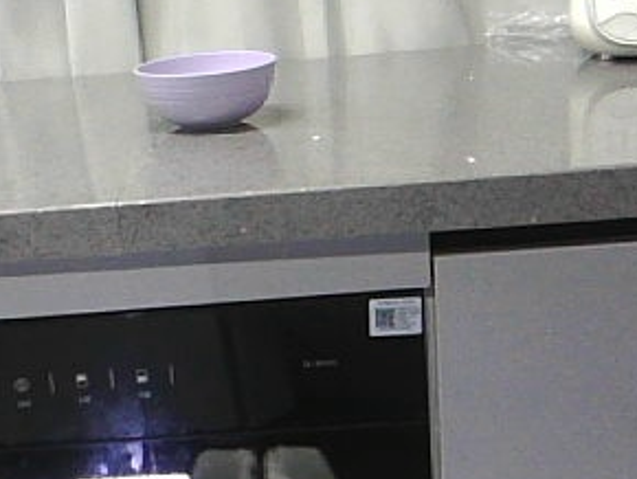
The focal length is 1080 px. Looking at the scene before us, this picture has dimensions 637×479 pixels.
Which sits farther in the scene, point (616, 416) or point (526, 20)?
point (526, 20)

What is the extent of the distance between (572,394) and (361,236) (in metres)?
0.207

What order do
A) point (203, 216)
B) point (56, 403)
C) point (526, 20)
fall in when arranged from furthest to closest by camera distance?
point (526, 20)
point (56, 403)
point (203, 216)

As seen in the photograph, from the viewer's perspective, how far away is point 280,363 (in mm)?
837

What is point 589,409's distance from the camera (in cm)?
84.7

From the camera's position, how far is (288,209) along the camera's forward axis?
2.570ft

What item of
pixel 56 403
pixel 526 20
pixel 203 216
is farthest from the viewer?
pixel 526 20

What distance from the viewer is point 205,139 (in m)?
0.965

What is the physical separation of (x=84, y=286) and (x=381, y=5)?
28.23 inches

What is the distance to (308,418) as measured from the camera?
2.794ft

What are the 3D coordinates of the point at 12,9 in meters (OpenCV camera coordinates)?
(-0.389, -0.292, 1.369)

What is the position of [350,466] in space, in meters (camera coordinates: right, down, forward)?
(0.025, 0.182, 0.866)

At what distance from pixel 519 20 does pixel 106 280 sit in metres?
0.785

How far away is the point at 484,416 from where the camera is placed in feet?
2.779

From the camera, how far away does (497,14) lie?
4.640 feet

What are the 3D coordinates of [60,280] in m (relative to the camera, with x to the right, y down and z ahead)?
(-0.194, 0.031, 0.808)

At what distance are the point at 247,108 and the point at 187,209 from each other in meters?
0.232

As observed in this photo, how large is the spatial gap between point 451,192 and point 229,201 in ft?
0.522

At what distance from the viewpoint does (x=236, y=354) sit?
834 mm

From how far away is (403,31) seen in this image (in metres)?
1.398

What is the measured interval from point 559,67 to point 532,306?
1.449ft

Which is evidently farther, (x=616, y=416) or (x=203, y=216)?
(x=616, y=416)
